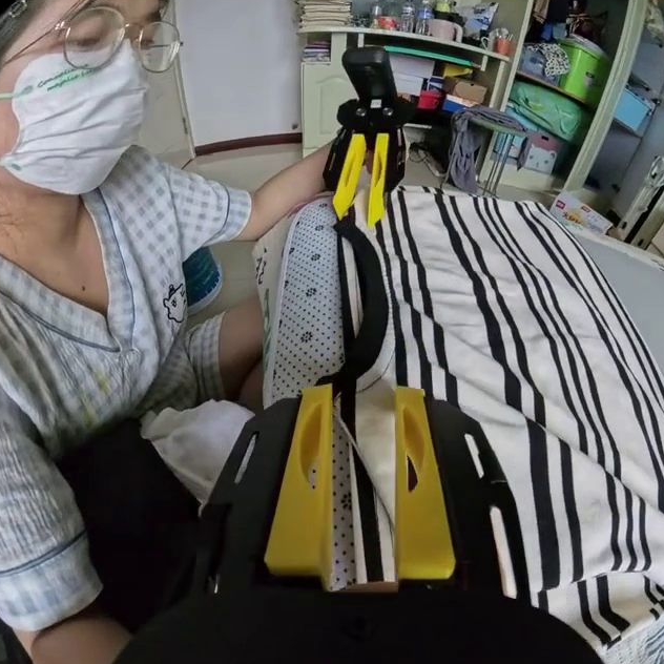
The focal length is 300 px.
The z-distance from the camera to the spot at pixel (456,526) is 6 cm.
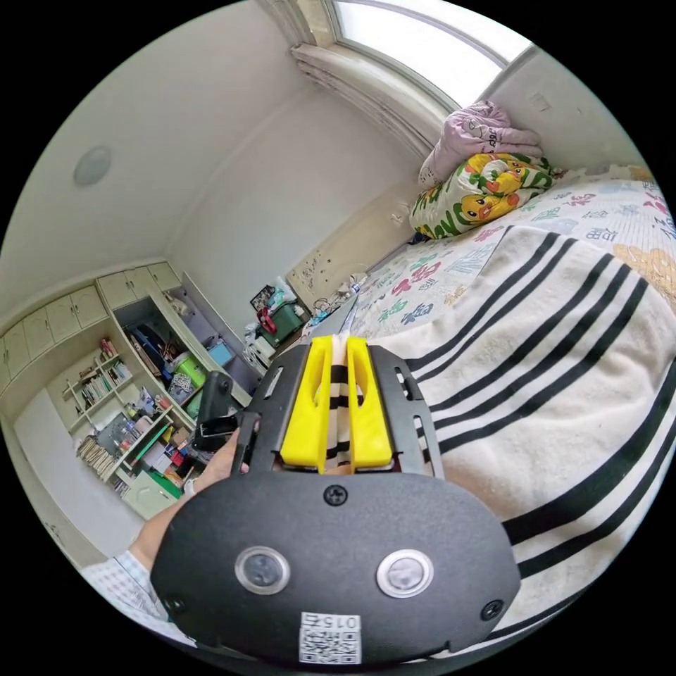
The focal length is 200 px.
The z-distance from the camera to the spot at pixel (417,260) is 110 cm.
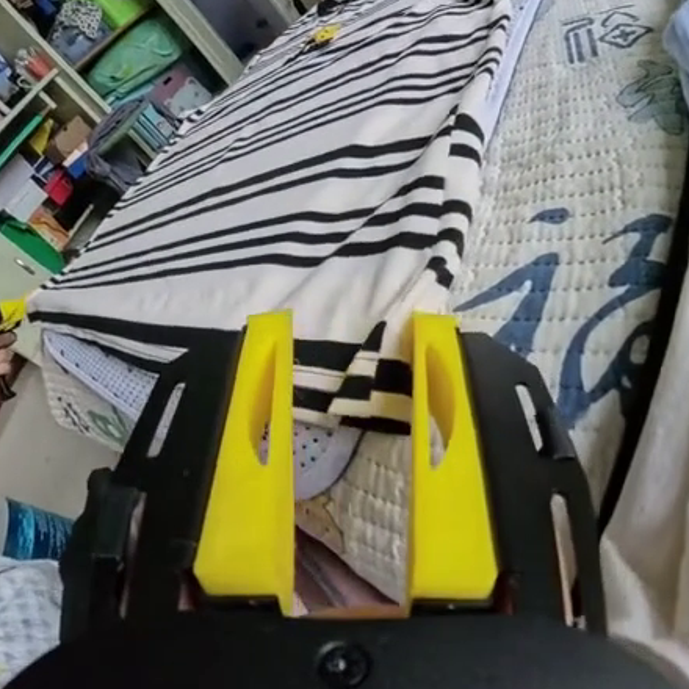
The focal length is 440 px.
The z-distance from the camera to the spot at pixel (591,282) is 18 cm.
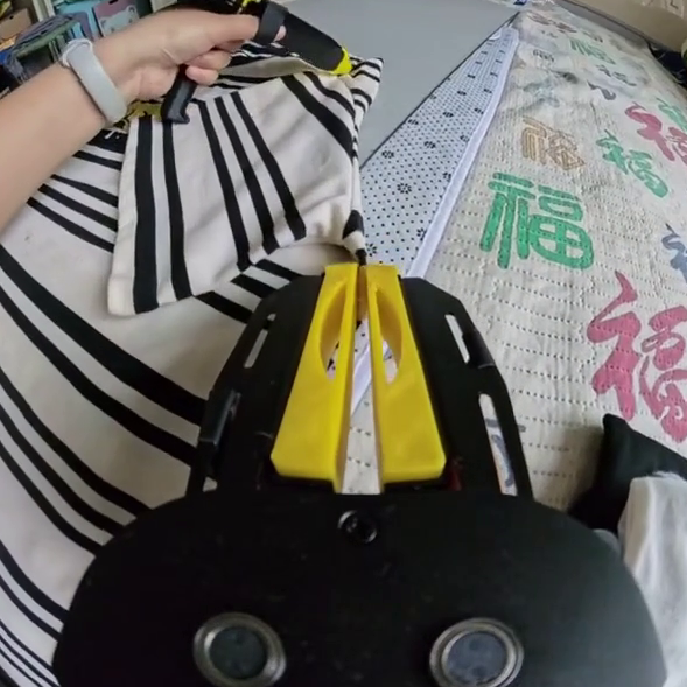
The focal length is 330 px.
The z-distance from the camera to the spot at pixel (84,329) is 19 cm.
